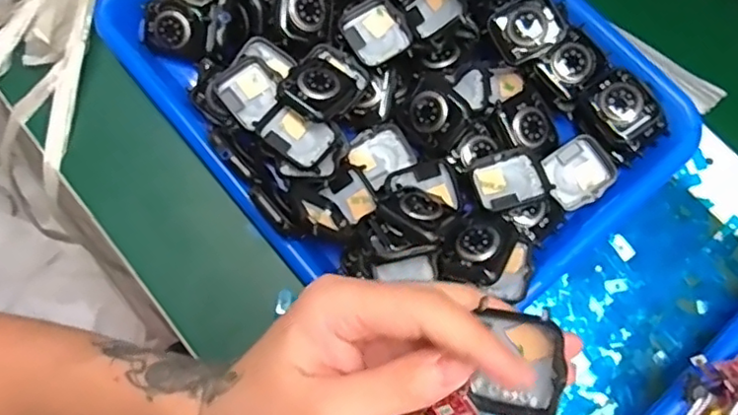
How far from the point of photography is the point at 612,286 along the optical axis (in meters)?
0.37

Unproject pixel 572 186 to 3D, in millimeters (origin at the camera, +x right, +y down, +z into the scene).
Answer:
(127, -13, 378)

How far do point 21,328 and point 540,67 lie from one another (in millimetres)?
333

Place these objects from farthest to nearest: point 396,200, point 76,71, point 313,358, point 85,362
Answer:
1. point 76,71
2. point 396,200
3. point 85,362
4. point 313,358

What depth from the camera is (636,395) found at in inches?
14.00

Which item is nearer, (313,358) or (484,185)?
(313,358)

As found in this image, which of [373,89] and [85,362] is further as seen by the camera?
[373,89]

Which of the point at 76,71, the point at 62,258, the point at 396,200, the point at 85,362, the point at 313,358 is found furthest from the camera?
the point at 62,258

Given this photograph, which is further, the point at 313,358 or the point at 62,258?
the point at 62,258

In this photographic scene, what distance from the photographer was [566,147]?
381 millimetres

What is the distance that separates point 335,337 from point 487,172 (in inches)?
7.05

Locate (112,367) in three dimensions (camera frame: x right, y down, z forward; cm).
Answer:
(-12.0, 7.5, 28.7)

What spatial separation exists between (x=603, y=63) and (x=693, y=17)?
2.690 ft

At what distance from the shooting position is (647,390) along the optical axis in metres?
0.36

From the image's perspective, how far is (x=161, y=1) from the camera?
39.7cm

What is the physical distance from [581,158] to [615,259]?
6.6 cm

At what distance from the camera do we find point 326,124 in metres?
0.37

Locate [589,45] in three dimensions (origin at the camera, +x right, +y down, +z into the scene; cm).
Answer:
(13.7, -10.0, 37.5)

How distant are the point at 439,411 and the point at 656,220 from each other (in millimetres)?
211

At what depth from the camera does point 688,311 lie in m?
0.36

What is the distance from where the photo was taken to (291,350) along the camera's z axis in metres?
0.23

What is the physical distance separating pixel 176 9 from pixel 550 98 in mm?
247

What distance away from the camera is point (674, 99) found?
36.7 centimetres
